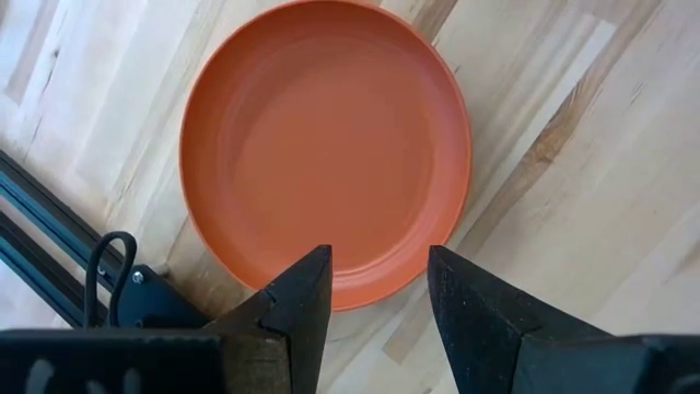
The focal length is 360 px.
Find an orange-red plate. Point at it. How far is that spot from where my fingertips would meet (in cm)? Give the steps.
Where the fingertips would meet: at (385, 262), depth: about 11.0 cm
Orange-red plate: at (326, 142), depth: about 25.0 cm
Forward = object depth - fingertip depth = 25.0 - 11.0 = 14.0 cm
Right of the fingertips: about -2.8 cm
Down from the fingertips: about -5.9 cm
Straight-line distance = sqrt(forward^2 + right^2 + down^2) = sqrt(14.0^2 + (-2.8)^2 + (-5.9)^2) = 15.4 cm
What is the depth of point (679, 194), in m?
0.199
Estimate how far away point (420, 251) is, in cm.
22.6
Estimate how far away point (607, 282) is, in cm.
21.2
